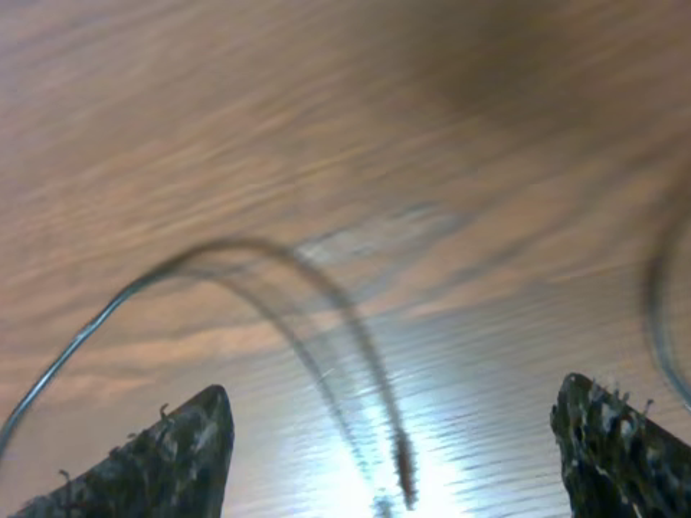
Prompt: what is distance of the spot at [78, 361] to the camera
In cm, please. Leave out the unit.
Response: 28.5

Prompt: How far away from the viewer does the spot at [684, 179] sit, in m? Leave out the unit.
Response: 0.197

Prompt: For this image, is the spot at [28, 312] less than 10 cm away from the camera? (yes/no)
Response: No

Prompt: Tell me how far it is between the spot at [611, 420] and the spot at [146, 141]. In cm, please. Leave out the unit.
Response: 26.4

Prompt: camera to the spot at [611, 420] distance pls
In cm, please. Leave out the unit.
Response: 7.3

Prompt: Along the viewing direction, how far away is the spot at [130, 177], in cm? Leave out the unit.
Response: 27.0

